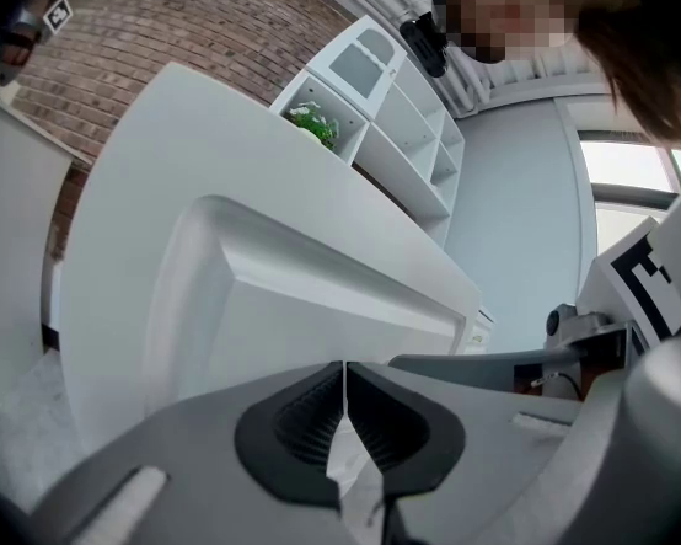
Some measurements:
What's the as-the-crow-flies distance from the surface at (364,379) to the surface at (256,132)? I need it in mm.
Answer: 138
depth of the surface at (358,329)
I need it in mm.
Answer: 120
What distance is the surface at (296,199) from the camera at? I need it in mm.
Answer: 94
